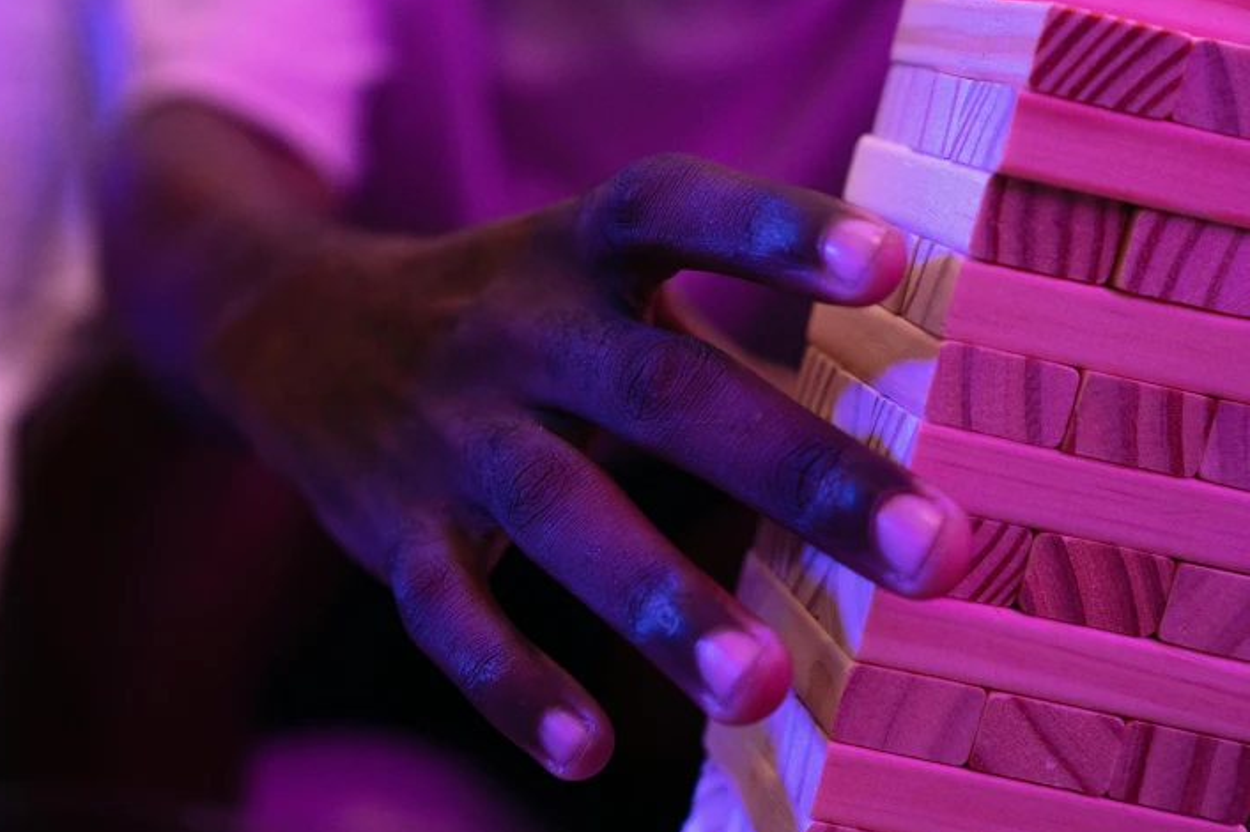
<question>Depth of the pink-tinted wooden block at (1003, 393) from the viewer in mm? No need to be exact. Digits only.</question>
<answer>329</answer>
